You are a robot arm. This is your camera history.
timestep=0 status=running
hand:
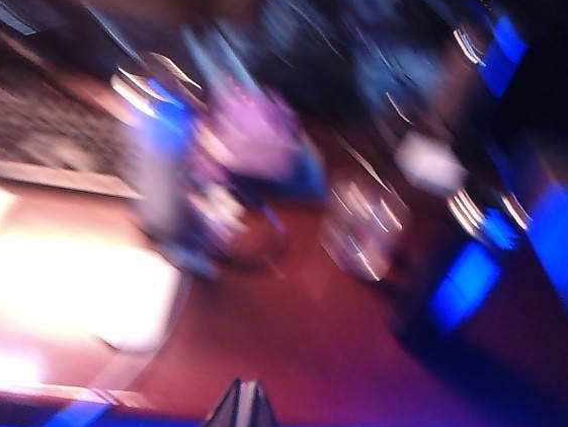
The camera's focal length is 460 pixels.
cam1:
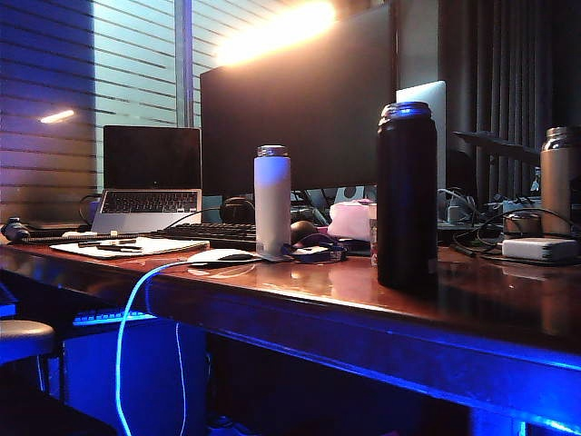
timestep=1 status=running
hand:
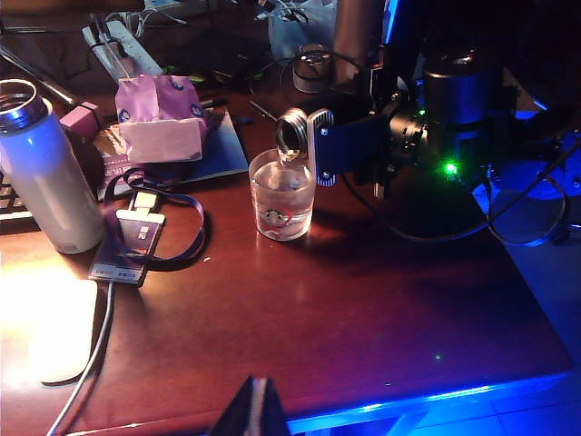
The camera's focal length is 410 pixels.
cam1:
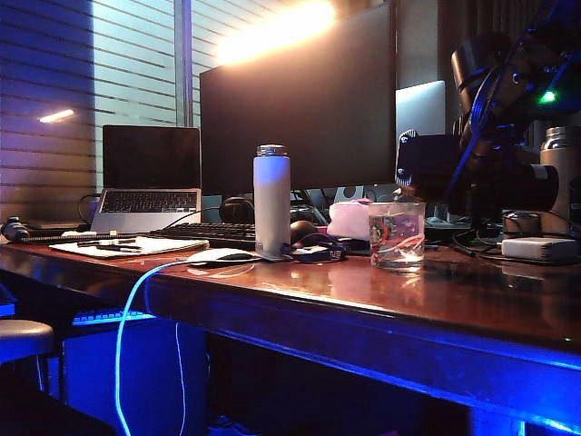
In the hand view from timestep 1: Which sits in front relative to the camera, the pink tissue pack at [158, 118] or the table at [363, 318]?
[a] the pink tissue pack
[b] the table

[b]

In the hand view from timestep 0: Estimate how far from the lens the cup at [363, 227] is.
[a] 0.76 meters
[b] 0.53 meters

[b]

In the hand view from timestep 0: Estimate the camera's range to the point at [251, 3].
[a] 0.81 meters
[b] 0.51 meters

[a]

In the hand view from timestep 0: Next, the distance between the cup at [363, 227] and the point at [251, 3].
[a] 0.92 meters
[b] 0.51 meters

[b]

